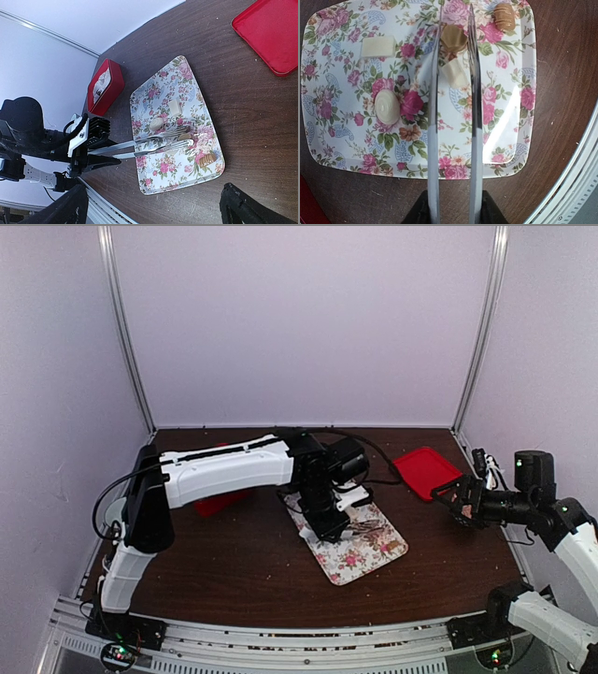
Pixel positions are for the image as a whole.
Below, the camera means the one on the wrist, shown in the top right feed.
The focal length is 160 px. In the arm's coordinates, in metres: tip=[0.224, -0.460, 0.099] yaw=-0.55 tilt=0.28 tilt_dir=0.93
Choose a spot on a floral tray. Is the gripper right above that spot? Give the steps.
Floral tray: at (504, 139)
Going straight down, the gripper lands at: (452, 152)
Error right in the image: about 0.062 m
Error up in the image: about 0.014 m
Image right, in the arm's axes = (cos(yaw), sin(yaw)) = (cos(-0.55), sin(-0.55)) = (0.853, -0.523)
Image up, in the arm's axes = (-sin(yaw), cos(yaw)) = (0.523, 0.853)
Move = error right * image right + error up * image up = 0.062 * (0.853, -0.523) + 0.014 * (0.523, 0.853) = (0.060, -0.020) m
New position = tip + move = (0.224, -0.460) + (0.060, -0.020) = (0.284, -0.480) m
Distance to move = sqrt(0.060^2 + (-0.020)^2) = 0.063 m
Lined up (within 0.02 m)? 0.063 >= 0.02, so no
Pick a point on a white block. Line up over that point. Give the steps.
White block: at (456, 74)
Going straight down, the gripper lands at: (452, 152)
Error right in the image: about 0.003 m
Error up in the image: about 0.083 m
Image right, in the arm's axes = (cos(yaw), sin(yaw)) = (cos(-0.55), sin(-0.55)) = (0.853, -0.523)
Image up, in the arm's axes = (-sin(yaw), cos(yaw)) = (0.523, 0.853)
Move = error right * image right + error up * image up = 0.003 * (0.853, -0.523) + 0.083 * (0.523, 0.853) = (0.046, 0.069) m
New position = tip + move = (0.224, -0.460) + (0.046, 0.069) = (0.270, -0.391) m
Distance to move = sqrt(0.046^2 + 0.069^2) = 0.083 m
Lined up before moving (within 0.02 m)? 0.083 >= 0.02, so no
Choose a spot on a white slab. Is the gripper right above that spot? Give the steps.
White slab: at (377, 46)
Going straight down, the gripper lands at: (452, 152)
Error right in the image: about -0.075 m
Error up in the image: about 0.117 m
Image right, in the arm's axes = (cos(yaw), sin(yaw)) = (cos(-0.55), sin(-0.55)) = (0.853, -0.523)
Image up, in the arm's axes = (-sin(yaw), cos(yaw)) = (0.523, 0.853)
Move = error right * image right + error up * image up = -0.075 * (0.853, -0.523) + 0.117 * (0.523, 0.853) = (-0.003, 0.139) m
New position = tip + move = (0.224, -0.460) + (-0.003, 0.139) = (0.221, -0.321) m
Distance to move = sqrt((-0.003)^2 + 0.139^2) = 0.139 m
Lined up (within 0.02 m)? 0.139 >= 0.02, so no
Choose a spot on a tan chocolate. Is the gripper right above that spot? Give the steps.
Tan chocolate: at (453, 37)
Going straight down, the gripper lands at: (452, 152)
Error right in the image: about 0.001 m
Error up in the image: about 0.119 m
Image right, in the arm's axes = (cos(yaw), sin(yaw)) = (cos(-0.55), sin(-0.55)) = (0.853, -0.523)
Image up, in the arm's axes = (-sin(yaw), cos(yaw)) = (0.523, 0.853)
Move = error right * image right + error up * image up = 0.001 * (0.853, -0.523) + 0.119 * (0.523, 0.853) = (0.063, 0.101) m
New position = tip + move = (0.224, -0.460) + (0.063, 0.101) = (0.287, -0.359) m
Distance to move = sqrt(0.063^2 + 0.101^2) = 0.119 m
Lined up (within 0.02 m)? 0.119 >= 0.02, so no
